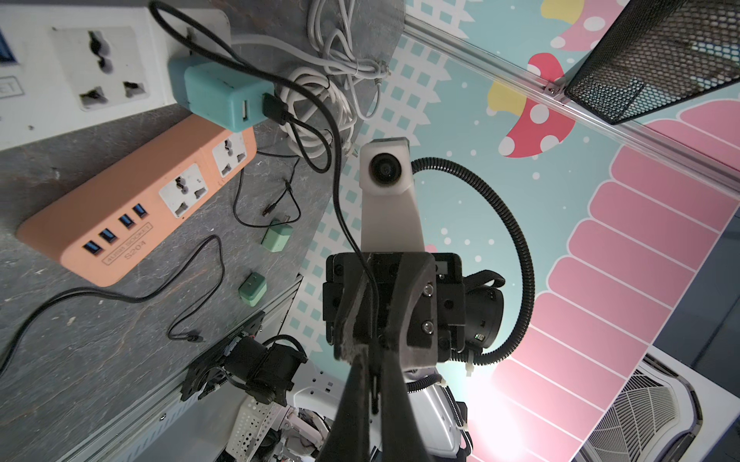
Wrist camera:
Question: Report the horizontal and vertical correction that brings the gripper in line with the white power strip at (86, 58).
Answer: 0.132 m left and 0.098 m up.

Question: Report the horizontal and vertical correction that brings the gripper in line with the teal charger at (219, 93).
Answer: 0.089 m left and 0.084 m up.

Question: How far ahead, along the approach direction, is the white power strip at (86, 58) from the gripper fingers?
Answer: About 0.075 m.

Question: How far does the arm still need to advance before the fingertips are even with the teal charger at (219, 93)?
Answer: About 0.103 m.

